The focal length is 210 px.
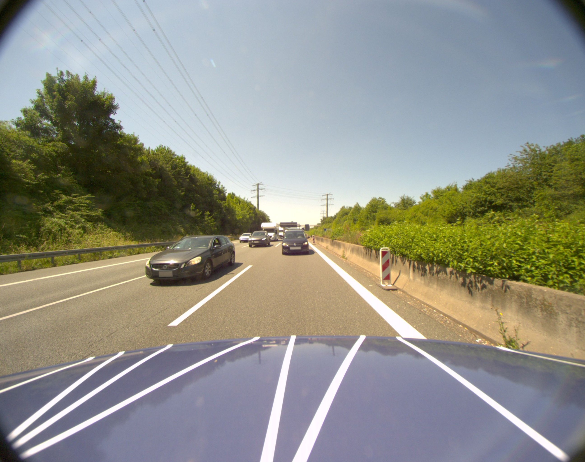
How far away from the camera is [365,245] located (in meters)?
7.80

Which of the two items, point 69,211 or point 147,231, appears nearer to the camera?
point 69,211

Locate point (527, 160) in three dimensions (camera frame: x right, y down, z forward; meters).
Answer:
(28.17, -8.83, 24.79)

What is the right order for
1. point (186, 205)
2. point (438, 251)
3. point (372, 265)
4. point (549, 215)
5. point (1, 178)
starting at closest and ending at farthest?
point (438, 251) < point (372, 265) < point (1, 178) < point (549, 215) < point (186, 205)

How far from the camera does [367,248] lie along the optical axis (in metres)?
7.60

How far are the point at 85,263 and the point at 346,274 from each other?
49.7 feet

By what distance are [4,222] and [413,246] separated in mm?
21491

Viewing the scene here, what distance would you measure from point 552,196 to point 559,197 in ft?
2.08

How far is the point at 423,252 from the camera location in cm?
428

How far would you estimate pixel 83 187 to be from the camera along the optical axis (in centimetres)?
2122

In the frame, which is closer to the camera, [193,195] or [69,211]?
[69,211]

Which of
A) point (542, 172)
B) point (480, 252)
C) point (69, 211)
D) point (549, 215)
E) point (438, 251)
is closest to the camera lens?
point (480, 252)

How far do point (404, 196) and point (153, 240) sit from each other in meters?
64.9

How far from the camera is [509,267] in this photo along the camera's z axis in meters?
2.83

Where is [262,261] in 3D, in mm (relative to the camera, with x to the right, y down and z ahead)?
(-1716, 1568, 11332)

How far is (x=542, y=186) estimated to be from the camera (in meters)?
24.0

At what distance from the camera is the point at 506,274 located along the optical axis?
109 inches

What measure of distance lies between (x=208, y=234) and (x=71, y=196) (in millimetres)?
22213

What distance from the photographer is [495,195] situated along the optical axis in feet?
92.3

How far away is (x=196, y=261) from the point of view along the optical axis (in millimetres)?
6384

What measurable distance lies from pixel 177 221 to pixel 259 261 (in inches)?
979

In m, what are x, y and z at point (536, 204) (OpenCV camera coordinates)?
(28.06, -3.32, 23.76)

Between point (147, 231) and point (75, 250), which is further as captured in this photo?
point (147, 231)
